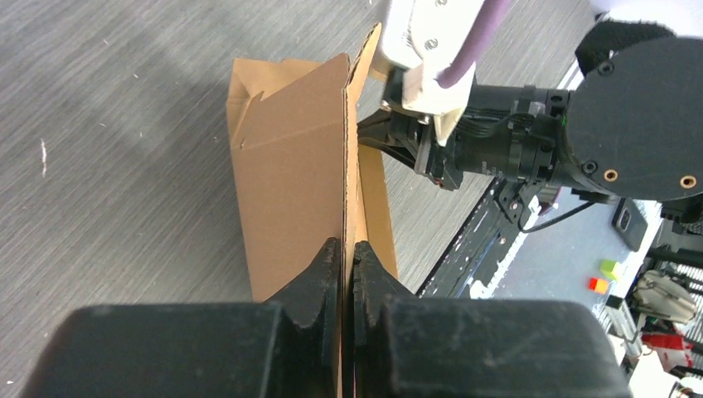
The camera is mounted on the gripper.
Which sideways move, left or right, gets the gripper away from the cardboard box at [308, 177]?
right
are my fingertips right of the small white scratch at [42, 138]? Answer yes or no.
yes
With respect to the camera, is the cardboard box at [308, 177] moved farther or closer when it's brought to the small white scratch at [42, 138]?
farther
